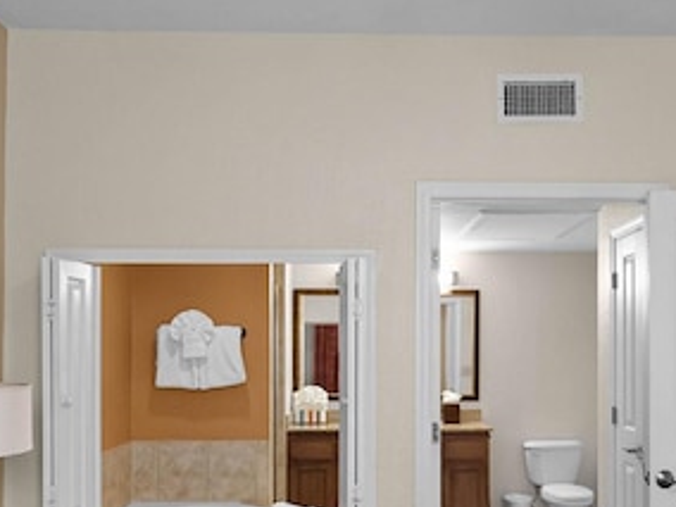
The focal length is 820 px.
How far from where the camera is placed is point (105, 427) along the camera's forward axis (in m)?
3.66

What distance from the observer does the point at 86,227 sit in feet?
11.3

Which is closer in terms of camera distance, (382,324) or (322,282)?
(382,324)

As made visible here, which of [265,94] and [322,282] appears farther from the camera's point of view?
[322,282]

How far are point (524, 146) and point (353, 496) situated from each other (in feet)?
5.26

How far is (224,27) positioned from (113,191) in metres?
0.80

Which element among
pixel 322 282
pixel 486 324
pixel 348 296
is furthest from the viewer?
pixel 486 324

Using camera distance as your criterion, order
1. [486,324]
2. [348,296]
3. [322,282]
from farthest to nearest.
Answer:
[486,324] > [322,282] > [348,296]

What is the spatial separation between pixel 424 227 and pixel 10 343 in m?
1.75

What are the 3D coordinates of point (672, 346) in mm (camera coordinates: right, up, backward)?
(1316, -367, -3144)

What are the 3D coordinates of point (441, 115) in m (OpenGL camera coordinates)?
(0.43, 0.55, -3.49)

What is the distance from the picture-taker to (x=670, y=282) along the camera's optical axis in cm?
318

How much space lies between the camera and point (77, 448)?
10.9 ft

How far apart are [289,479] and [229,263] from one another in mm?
1382

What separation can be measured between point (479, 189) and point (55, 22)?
181 cm

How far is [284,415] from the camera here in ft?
13.6

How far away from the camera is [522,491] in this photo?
259 inches

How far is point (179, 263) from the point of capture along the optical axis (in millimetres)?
3511

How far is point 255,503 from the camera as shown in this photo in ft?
12.4

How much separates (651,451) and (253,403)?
6.09 ft

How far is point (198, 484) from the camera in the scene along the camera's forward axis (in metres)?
3.83

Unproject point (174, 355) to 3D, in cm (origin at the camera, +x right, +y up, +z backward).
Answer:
(-77, -49, -389)

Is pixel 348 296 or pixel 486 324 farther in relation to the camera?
pixel 486 324
